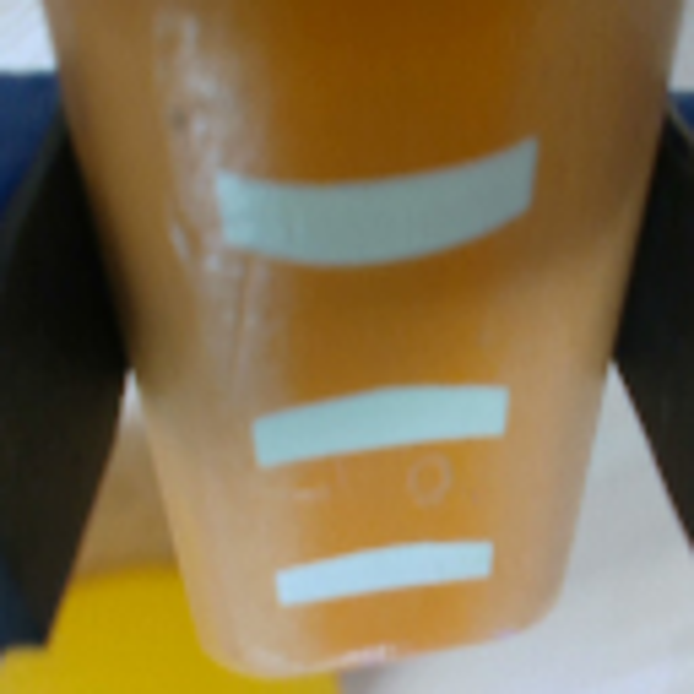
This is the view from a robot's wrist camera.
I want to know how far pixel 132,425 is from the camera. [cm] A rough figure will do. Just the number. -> 13
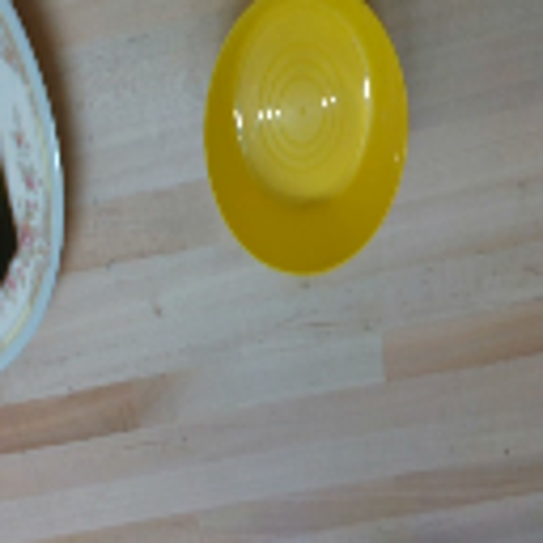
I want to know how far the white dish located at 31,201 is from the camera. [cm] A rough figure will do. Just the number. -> 36
